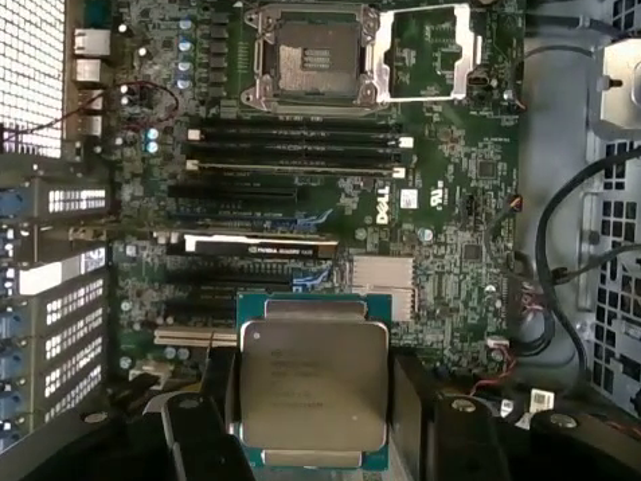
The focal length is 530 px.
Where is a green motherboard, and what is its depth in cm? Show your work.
Location: (323, 144)
Edges: (108, 155), (516, 150)
Size in pixels = √((516 − 108)² + (155 − 150)²) = 408 px
Real size ≈ 28.7 cm
Depth = focal length × real size ÷ size in pixels = 530 × 28.7 ÷ 408 = 37.3 cm
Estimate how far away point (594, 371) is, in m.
0.37
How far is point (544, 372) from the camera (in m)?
0.38
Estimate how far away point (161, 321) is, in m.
0.37
